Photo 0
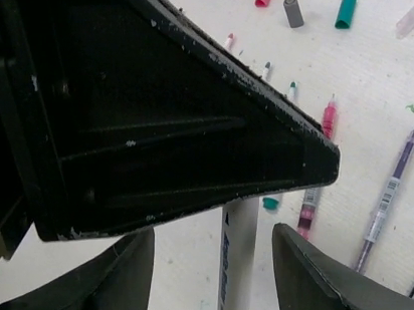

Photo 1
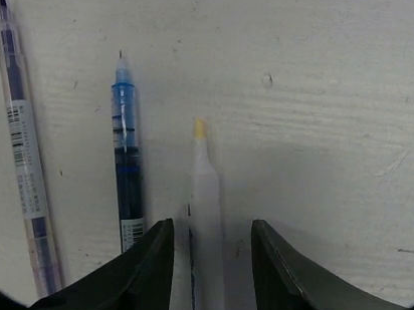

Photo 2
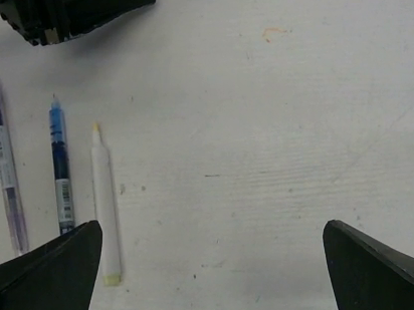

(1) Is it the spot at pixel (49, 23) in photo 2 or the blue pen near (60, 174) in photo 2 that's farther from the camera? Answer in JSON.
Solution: {"result": "blue pen near (60, 174) in photo 2"}
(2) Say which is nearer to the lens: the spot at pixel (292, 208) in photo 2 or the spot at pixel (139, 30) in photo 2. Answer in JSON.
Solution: {"result": "spot at pixel (292, 208) in photo 2"}
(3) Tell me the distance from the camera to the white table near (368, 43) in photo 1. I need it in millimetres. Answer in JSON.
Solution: {"result_mm": 146}
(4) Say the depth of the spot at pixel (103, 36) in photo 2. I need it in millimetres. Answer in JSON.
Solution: {"result_mm": 303}
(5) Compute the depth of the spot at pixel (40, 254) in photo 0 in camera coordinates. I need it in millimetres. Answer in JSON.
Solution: {"result_mm": 382}
